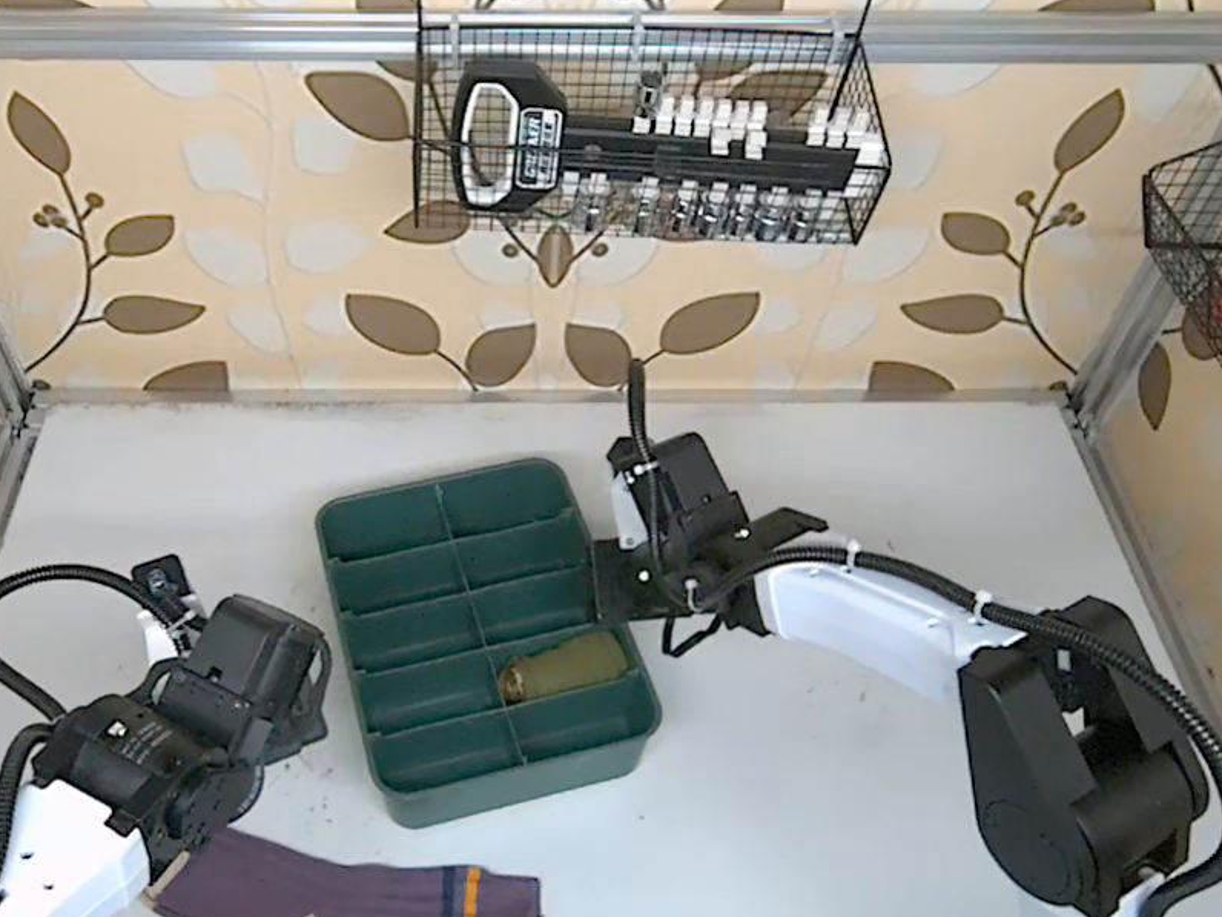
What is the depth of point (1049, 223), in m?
1.092
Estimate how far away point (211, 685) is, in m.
0.598
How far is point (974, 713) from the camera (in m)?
0.534
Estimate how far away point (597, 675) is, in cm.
94.1
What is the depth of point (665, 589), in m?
0.774
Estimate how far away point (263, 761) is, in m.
0.619
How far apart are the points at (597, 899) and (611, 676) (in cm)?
17.7
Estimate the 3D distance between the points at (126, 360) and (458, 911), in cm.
70.5
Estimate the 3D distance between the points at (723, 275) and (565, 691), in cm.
47.8
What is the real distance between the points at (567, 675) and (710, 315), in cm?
45.0
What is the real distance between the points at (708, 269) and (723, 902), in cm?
60.8
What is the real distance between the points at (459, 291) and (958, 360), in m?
0.547
